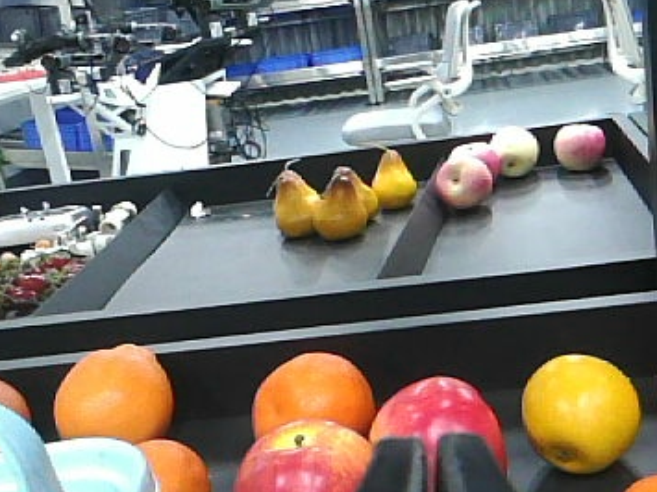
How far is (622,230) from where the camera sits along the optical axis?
45.90 inches

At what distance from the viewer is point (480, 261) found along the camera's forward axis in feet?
3.737

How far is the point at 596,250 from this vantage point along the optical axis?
3.624 ft

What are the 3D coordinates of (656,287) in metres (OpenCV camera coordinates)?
(0.315, 0.040, 0.864)

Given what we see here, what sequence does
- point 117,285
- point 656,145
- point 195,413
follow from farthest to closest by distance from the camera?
1. point 117,285
2. point 195,413
3. point 656,145

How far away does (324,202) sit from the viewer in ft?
4.339

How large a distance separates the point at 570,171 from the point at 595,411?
0.945m

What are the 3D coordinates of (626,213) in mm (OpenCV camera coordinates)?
(407, -45, 1232)

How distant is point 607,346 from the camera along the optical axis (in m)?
0.770

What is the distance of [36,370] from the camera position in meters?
0.860

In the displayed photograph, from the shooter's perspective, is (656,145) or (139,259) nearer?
(656,145)

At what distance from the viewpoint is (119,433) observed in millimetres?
758

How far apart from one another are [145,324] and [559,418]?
0.480m

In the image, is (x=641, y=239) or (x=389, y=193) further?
(x=389, y=193)

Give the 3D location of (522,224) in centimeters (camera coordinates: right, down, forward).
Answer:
(27.0, -3.0, 126.6)

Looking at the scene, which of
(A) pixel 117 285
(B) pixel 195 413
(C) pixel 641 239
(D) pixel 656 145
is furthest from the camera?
(A) pixel 117 285

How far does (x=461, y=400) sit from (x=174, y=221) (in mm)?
1058

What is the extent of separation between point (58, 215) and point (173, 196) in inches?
7.57

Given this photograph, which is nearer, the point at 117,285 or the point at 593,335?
the point at 593,335

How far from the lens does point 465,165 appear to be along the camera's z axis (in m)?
1.353

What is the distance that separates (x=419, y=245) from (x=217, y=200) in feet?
1.829

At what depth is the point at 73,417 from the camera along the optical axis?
0.763 meters

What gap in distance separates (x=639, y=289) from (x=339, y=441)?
0.413m
